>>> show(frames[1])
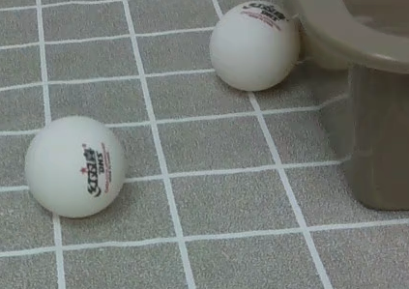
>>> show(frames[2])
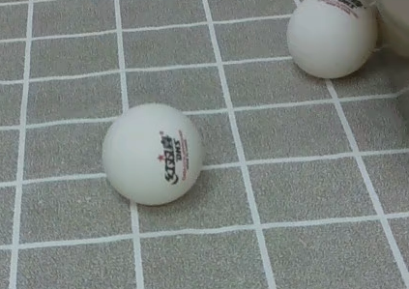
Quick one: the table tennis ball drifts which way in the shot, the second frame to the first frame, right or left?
left
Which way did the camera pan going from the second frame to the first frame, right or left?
right
